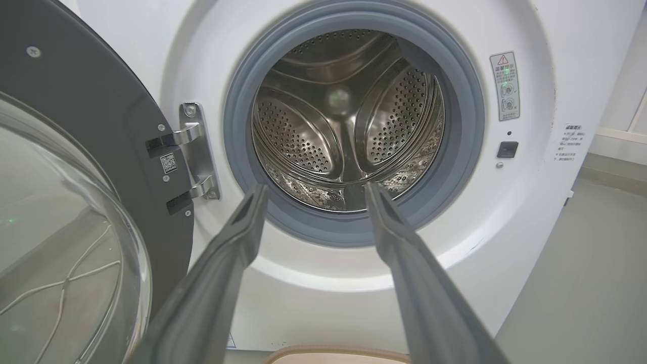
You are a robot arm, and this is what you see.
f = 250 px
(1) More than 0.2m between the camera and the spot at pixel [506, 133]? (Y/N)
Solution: Y.
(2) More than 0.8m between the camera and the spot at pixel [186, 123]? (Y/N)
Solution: N.
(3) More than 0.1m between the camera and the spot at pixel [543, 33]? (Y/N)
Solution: Y.
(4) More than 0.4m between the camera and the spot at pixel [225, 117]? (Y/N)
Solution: N.
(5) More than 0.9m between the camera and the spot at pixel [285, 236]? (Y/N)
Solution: N.
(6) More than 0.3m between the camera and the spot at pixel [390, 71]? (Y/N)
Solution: Y.
